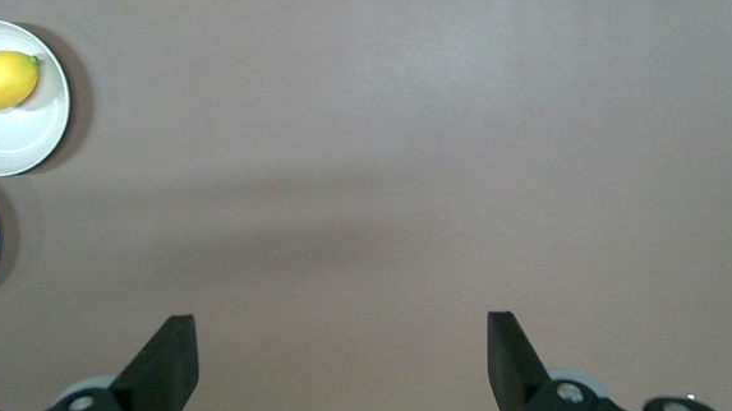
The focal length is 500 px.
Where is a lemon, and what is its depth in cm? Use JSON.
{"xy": [3, 77], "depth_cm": 58.2}
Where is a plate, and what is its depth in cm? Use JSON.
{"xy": [8, 141], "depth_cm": 64.2}
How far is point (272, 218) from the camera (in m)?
0.648
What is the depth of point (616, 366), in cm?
65.3
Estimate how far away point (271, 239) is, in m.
0.650
